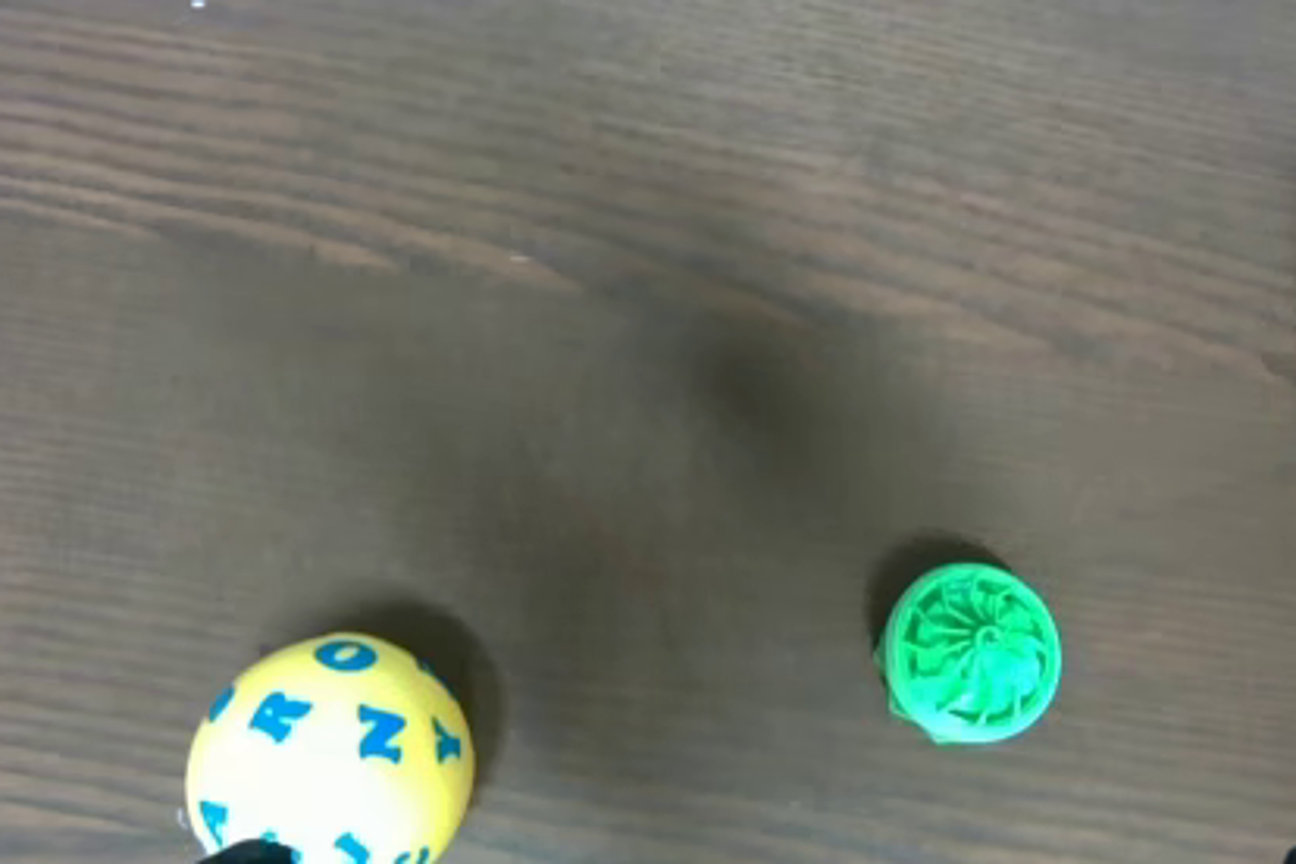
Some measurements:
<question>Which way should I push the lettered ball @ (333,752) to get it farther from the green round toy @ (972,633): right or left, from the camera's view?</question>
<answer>left</answer>
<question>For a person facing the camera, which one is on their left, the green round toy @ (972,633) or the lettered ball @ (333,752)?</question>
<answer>the green round toy</answer>
